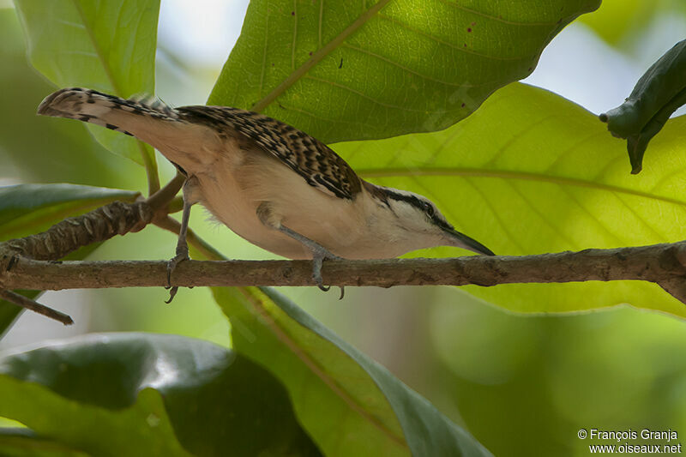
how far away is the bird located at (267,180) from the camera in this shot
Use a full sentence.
The bird located at (267,180) is at a depth of 364 mm.
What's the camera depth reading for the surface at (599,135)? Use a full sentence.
The surface at (599,135) has a depth from the camera of 359 mm.
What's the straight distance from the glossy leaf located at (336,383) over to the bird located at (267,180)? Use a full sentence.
The bird located at (267,180) lies at a distance from the glossy leaf located at (336,383) of about 77 mm.
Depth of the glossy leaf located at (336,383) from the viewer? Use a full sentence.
From where the picture was taken, the glossy leaf located at (336,383) is about 369 mm away.
